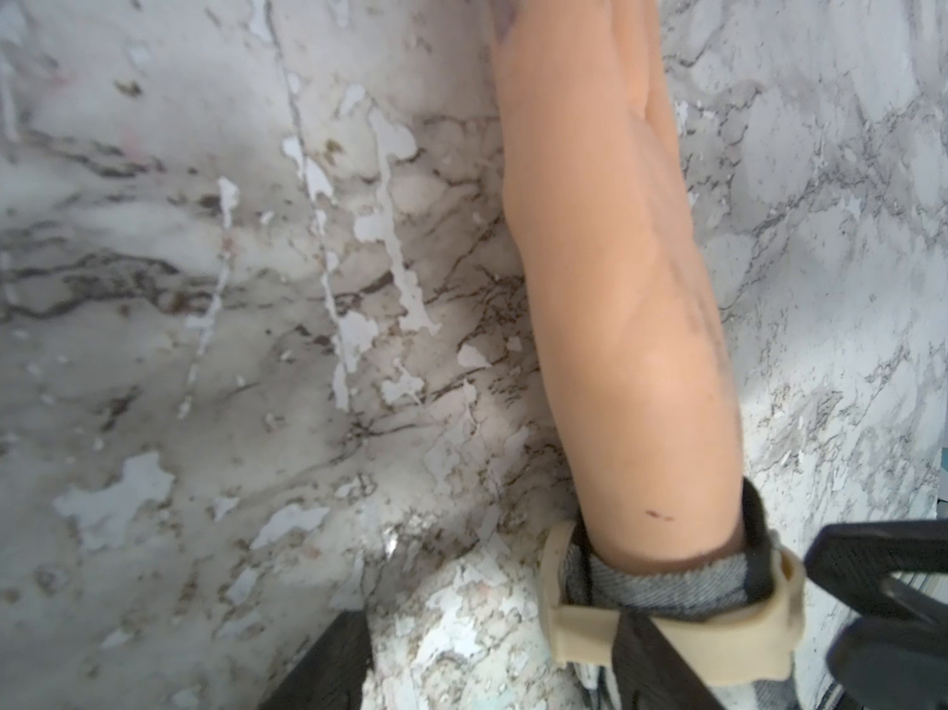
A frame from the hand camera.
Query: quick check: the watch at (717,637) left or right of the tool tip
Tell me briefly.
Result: Easy: right.
